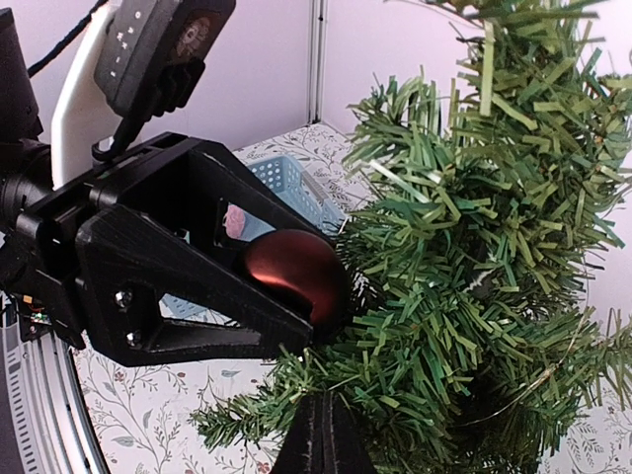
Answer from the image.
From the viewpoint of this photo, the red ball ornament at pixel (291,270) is 0.112 metres away.
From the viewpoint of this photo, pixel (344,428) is 0.072 metres away.
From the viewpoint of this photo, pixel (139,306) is 0.103 metres away.
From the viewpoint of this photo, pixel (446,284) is 0.100 metres away.
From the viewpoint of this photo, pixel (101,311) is 0.094 metres away.
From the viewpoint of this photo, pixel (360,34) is 0.636 metres away.
